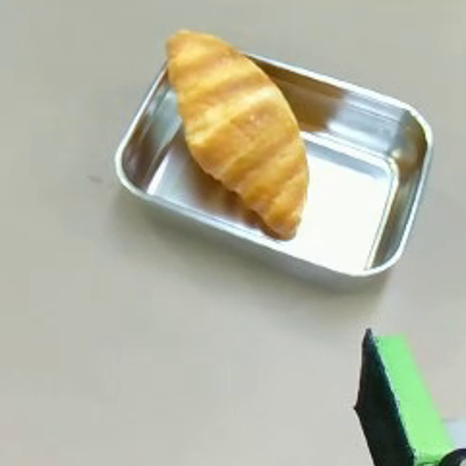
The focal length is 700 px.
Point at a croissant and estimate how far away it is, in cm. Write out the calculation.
Location: (240, 126)
Endpoints: (169, 56), (307, 194)
Span in pixels = sqrt((307 - 169)^2 + (194 - 56)^2) = 195 px
Physical span ≈ 12.5 cm
Distance = focal length * physical span / span in pixels = 700 * 12.5 / 195 = 44.9 cm
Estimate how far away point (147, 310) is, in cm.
44.0
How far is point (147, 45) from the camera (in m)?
0.547
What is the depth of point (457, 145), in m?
0.484
